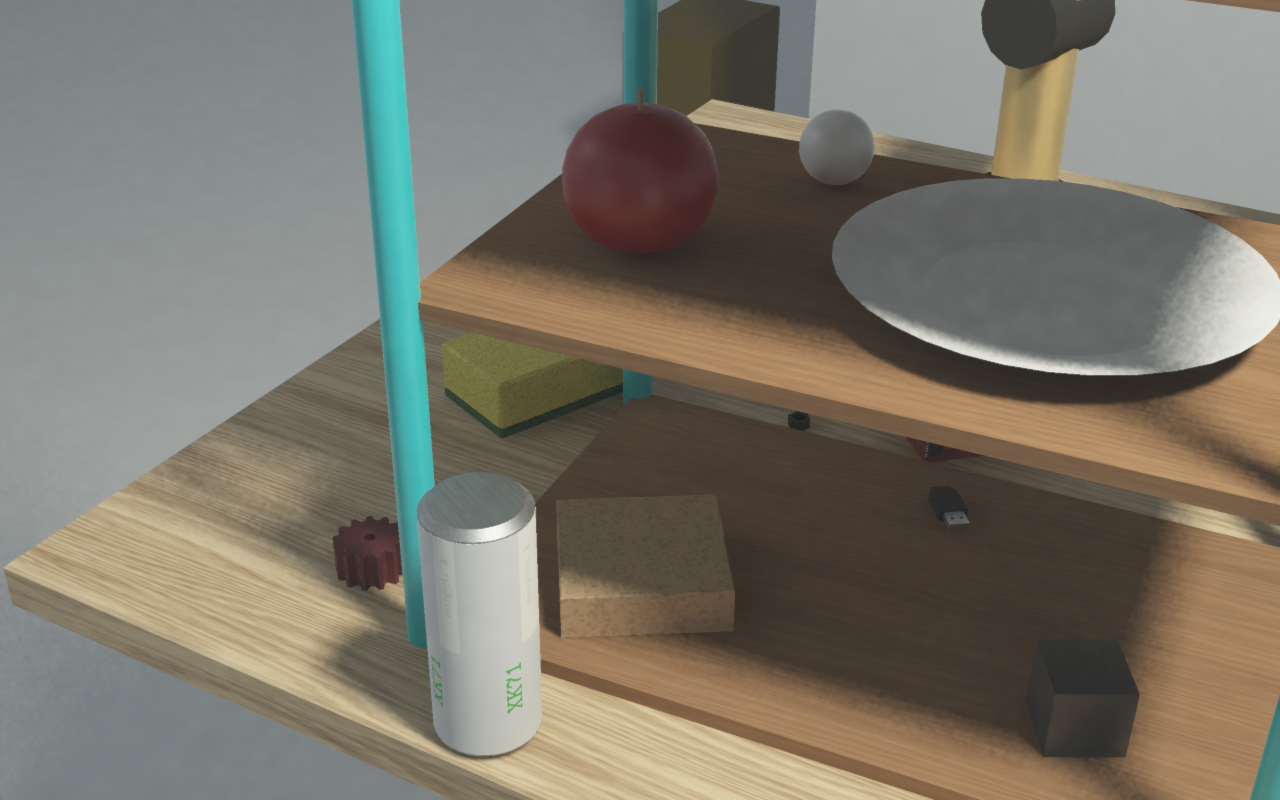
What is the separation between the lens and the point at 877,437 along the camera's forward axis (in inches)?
39.42

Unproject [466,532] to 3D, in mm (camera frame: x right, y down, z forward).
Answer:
(-76, 58, 684)

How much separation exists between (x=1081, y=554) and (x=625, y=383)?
1.014 feet

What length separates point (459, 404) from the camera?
1.027 m

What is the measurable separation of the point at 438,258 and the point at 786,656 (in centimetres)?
252.0

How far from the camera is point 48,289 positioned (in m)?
3.107

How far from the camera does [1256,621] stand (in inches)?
32.72

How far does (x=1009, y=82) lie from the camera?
1199mm

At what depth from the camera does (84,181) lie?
356.6 centimetres

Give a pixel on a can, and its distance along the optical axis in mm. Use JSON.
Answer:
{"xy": [481, 612], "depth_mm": 703}

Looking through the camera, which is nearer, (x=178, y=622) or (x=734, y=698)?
(x=734, y=698)

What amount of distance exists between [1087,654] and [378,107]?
414mm

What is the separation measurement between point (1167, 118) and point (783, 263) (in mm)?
1496

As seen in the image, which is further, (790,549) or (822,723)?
(790,549)

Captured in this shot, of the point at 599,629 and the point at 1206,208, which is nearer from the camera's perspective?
the point at 599,629

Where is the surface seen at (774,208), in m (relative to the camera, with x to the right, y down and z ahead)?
(0.070, -0.100, 0.816)

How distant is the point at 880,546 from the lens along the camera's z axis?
2.906 feet

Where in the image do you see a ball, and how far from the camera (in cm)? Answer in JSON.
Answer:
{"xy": [836, 147], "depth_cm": 81.6}

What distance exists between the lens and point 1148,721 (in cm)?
76.5
